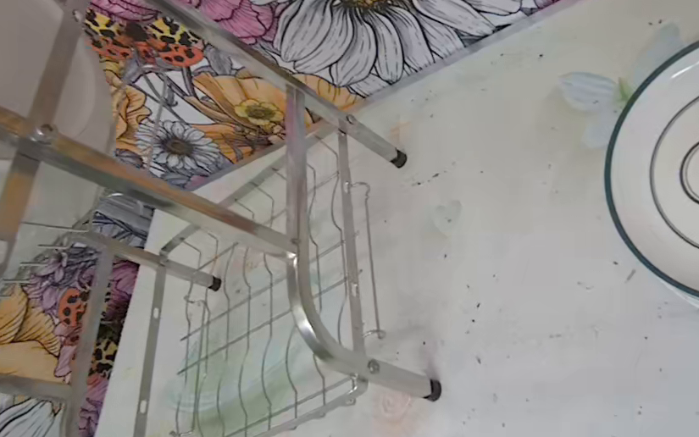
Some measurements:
Question: Quick one: depth of the spot at pixel (240, 192)?
1. 41 cm
2. 78 cm
Answer: 2. 78 cm

Question: Quick one: depth of the spot at pixel (618, 309)?
1. 39 cm
2. 57 cm
Answer: 1. 39 cm

Question: Quick one: depth of the spot at pixel (40, 330)?
1. 40 cm
2. 60 cm
3. 90 cm
4. 134 cm
Answer: 3. 90 cm

Question: Quick one: depth of the spot at pixel (371, 244)?
1. 33 cm
2. 18 cm
3. 10 cm
4. 59 cm
Answer: 4. 59 cm

Question: Quick one: depth of the spot at pixel (647, 351)?
1. 100 cm
2. 37 cm
3. 61 cm
4. 165 cm
Answer: 2. 37 cm

Question: Quick one: depth of the spot at pixel (479, 350)?
1. 66 cm
2. 22 cm
3. 46 cm
4. 32 cm
Answer: 3. 46 cm

